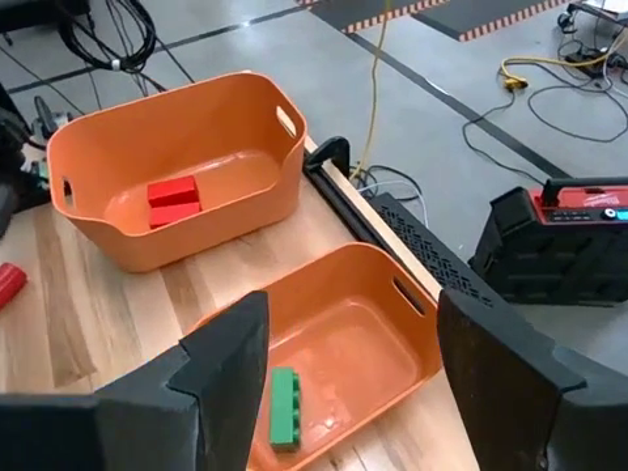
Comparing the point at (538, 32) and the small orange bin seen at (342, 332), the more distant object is the point at (538, 32).
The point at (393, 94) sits 2.22 m from the camera.
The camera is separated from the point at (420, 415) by 0.39 m.
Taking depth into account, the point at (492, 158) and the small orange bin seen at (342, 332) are 1.68 m apart.
